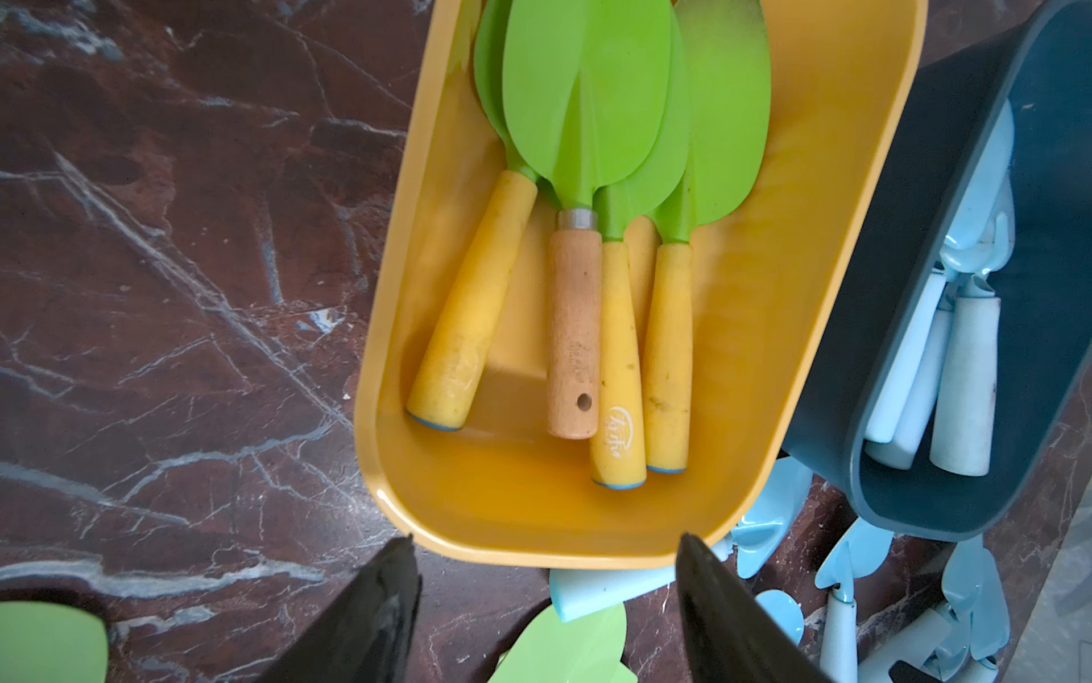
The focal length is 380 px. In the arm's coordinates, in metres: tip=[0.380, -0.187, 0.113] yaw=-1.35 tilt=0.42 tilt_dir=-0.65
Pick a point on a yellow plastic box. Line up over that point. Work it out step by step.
Yellow plastic box: pixel (491, 492)
Spot straight below the gripper: (480, 412)
Offset right in the image ≈ -0.001 m
Offset up in the image ≈ -0.020 m
Image right, in the arm's axes = (cos(yaw), sin(yaw)) = (cos(-1.35), sin(-1.35)) = (0.219, -0.976)
Image up, in the arm's axes = (-sin(yaw), cos(yaw)) = (0.976, 0.219)
Move = offset right × image right + offset up × image up = -0.001 × (0.219, -0.976) + (-0.020) × (0.976, 0.219) = (-0.020, -0.003) m
Goal = tip + move = (0.380, -0.187) + (-0.020, -0.003) = (0.360, -0.190) m
Distance to move = √((-0.020)² + (-0.003)²) = 0.02022 m
Lined up before moving (within 0.02 m)? 0.02022 ≥ 0.02, so no
